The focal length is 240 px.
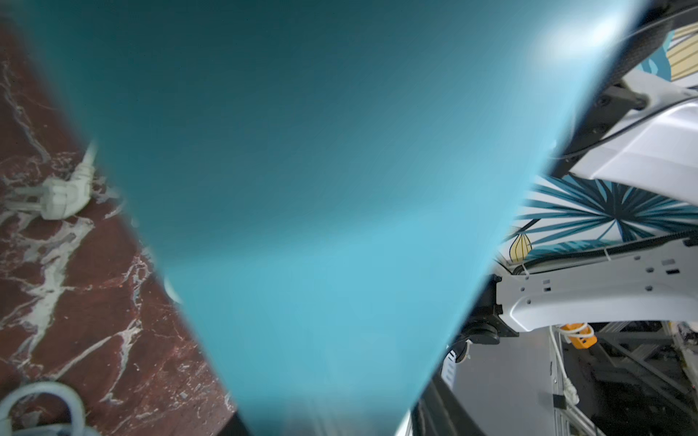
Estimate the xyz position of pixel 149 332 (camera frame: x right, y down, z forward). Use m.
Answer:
(-0.202, 0.110, 0.247)

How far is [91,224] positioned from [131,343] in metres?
0.119

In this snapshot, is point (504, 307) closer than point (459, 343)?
Yes

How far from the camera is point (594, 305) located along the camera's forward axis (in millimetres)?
278

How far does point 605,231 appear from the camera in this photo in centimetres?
55.4

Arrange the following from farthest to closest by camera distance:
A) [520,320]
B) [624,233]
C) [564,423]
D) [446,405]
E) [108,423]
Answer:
[564,423]
[624,233]
[520,320]
[108,423]
[446,405]

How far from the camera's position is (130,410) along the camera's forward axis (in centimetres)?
22.4

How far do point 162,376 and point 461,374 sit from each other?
1.627 feet

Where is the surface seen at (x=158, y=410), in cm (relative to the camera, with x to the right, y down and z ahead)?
(-18.2, 17.4, 23.4)

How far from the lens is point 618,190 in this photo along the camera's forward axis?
1.604 feet

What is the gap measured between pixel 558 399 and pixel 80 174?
104.0cm

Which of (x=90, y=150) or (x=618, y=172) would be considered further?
(x=90, y=150)

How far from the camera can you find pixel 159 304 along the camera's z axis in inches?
10.16

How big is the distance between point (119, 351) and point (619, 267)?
52.8 centimetres

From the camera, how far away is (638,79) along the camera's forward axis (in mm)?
136

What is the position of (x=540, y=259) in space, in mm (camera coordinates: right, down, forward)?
(524, 108, 667)

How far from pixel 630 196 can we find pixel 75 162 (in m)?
0.878

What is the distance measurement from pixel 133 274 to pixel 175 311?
0.181ft

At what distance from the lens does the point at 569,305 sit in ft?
0.961

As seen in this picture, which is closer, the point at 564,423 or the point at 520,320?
the point at 520,320

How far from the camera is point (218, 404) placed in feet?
0.854

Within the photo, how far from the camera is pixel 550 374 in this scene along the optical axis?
679mm

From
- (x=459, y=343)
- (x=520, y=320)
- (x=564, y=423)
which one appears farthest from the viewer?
(x=564, y=423)
